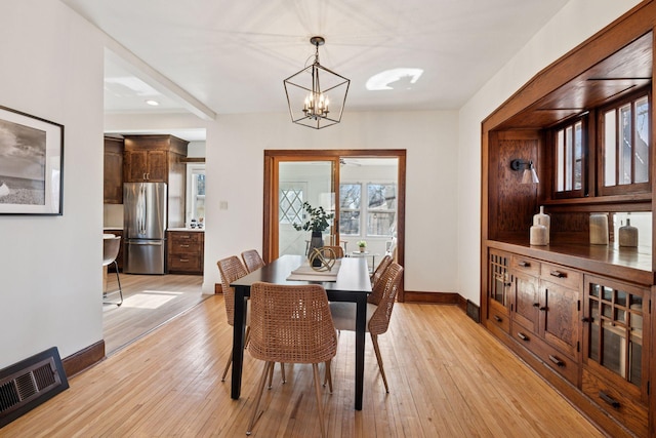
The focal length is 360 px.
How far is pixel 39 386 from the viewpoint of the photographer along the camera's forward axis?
227cm

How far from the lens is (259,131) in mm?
5238

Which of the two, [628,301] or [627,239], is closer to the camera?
[628,301]

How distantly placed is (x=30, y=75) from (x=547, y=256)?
3.66m

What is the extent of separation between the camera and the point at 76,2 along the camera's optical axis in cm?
248

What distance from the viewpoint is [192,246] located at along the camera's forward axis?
6.72 meters

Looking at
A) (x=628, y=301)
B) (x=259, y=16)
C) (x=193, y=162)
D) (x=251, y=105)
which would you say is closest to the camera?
(x=628, y=301)

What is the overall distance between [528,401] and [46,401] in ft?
9.99

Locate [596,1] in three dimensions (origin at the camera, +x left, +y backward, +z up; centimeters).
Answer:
(-158, -214, 128)

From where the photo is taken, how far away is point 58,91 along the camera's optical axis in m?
2.48

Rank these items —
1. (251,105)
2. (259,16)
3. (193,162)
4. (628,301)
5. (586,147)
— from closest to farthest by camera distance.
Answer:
1. (628,301)
2. (259,16)
3. (586,147)
4. (251,105)
5. (193,162)

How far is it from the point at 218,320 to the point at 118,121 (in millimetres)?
3710

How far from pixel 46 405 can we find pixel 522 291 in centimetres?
350

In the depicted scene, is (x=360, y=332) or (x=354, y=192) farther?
(x=354, y=192)

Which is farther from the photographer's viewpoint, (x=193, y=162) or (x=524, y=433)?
(x=193, y=162)

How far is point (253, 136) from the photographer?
5.25 metres

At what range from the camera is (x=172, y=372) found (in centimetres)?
271

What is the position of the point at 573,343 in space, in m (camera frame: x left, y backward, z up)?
(-1.59, -2.36, -0.80)

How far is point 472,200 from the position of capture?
14.5ft

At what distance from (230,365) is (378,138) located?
3536 mm

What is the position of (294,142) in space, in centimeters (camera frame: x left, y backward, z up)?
(48, -520, 110)

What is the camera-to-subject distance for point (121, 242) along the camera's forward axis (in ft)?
22.1

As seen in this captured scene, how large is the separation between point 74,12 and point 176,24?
2.21 ft
